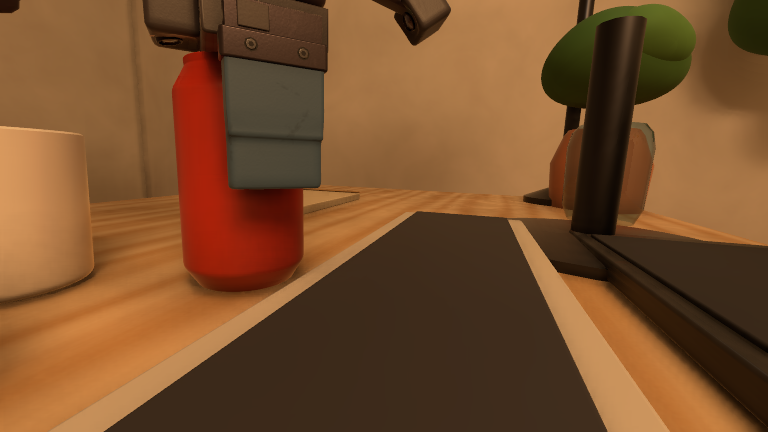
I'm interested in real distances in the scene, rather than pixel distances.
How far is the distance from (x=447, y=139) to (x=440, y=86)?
0.261 metres

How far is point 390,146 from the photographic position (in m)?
1.751

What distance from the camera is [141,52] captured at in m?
2.123

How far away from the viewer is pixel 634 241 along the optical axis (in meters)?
0.255

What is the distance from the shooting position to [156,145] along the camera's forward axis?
86.57 inches

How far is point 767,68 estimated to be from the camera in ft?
4.210

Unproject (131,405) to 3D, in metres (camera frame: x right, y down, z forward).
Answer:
(-0.054, 0.041, 0.070)

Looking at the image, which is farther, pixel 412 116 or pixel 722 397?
pixel 412 116

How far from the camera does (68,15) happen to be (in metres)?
1.789

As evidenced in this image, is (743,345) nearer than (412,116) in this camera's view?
Yes

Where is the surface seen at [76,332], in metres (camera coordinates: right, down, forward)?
(-0.123, 0.046, 0.131)

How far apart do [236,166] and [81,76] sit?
2.519m

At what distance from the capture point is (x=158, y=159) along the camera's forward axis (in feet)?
7.255

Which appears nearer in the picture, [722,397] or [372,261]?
[722,397]

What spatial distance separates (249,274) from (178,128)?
8.0 centimetres

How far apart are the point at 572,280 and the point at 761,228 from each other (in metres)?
1.840

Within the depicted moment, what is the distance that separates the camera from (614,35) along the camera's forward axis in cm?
26.7

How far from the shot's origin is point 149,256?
0.232 metres

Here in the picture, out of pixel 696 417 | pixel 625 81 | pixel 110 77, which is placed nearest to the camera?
pixel 696 417

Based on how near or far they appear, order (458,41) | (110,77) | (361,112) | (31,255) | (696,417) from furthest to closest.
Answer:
1. (110,77)
2. (361,112)
3. (458,41)
4. (31,255)
5. (696,417)

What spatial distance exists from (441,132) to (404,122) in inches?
7.88

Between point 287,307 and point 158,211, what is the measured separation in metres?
0.400

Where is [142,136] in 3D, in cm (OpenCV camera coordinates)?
(-163.0, -53.6, 222.2)
